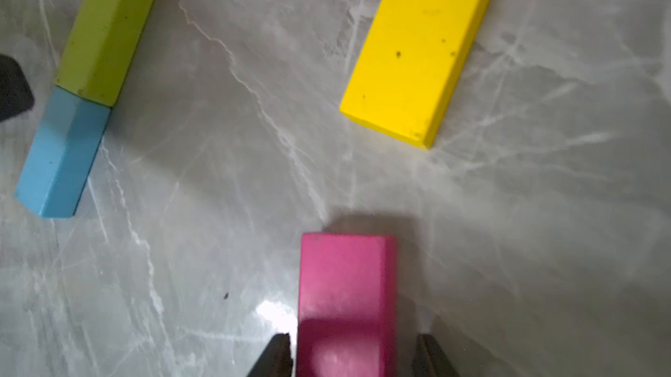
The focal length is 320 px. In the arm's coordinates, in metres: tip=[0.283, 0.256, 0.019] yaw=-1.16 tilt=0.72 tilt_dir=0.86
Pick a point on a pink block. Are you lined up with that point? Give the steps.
Pink block: at (348, 265)
Going straight down, the gripper lands at: (354, 353)
Gap right in the image ~ 0.000 m
Gap up in the image ~ 0.024 m
Image right, in the arm's axes = (cos(yaw), sin(yaw)) = (cos(-1.16), sin(-1.16)) = (0.399, -0.917)
Image up, in the arm's axes = (-sin(yaw), cos(yaw)) = (0.917, 0.399)
Move = gap right * image right + gap up * image up = 0.000 * (0.399, -0.917) + 0.024 * (0.917, 0.399) = (0.022, 0.010) m
New position = tip + move = (0.283, 0.256) + (0.022, 0.010) = (0.305, 0.266) m
Distance to move = sqrt(0.022**2 + 0.010**2) = 0.024 m
Lined up (within 0.02 m)? 0.024 >= 0.02, so no
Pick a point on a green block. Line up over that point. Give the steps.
Green block: at (117, 2)
Going straight down, the gripper lands at: (354, 353)
Gap right in the image ~ -0.119 m
Gap up in the image ~ 0.133 m
Image right, in the arm's axes = (cos(yaw), sin(yaw)) = (cos(-1.16), sin(-1.16)) = (0.399, -0.917)
Image up, in the arm's axes = (-sin(yaw), cos(yaw)) = (0.917, 0.399)
Move = gap right * image right + gap up * image up = -0.119 * (0.399, -0.917) + 0.133 * (0.917, 0.399) = (0.074, 0.162) m
New position = tip + move = (0.283, 0.256) + (0.074, 0.162) = (0.357, 0.418) m
Distance to move = sqrt(0.074**2 + 0.162**2) = 0.178 m
Already lined up (within 0.02 m)? 0.178 >= 0.02, so no
